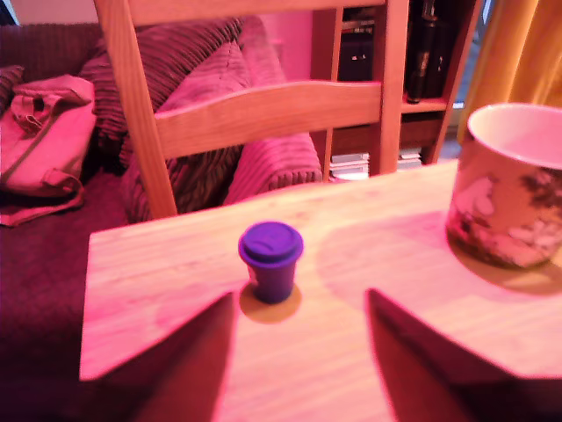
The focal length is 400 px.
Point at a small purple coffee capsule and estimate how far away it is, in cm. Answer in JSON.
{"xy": [270, 260], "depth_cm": 20.6}
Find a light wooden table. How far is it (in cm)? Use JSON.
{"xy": [175, 264], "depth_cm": 26.4}
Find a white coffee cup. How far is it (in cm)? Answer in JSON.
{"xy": [515, 184], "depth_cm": 21.8}
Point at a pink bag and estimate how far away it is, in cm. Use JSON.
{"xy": [43, 141], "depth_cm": 85.4}
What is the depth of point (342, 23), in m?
1.113
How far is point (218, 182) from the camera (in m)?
0.692
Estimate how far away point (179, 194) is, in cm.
66.6
